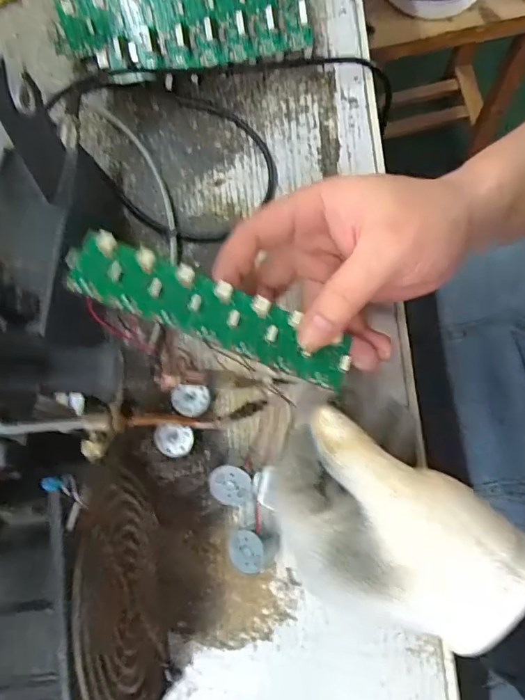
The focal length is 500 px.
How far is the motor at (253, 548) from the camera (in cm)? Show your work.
Edge pixels: (228, 548), (279, 548)
Real size ≈ 2.9 cm
Apparent size = 279 − 228 = 51 px
Distance from the camera = focal length × real size / apparent size = 500 × 2.9 / 51 = 28.4 cm
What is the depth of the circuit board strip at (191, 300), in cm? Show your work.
Edge pixels: (68, 252), (347, 368)
Real size ≈ 14.6 cm
Apparent size = √((347 − 68)² + (368 − 252)²) = 302 px
Distance from the camera = focal length × real size / apparent size = 500 × 14.6 / 302 = 24.2 cm
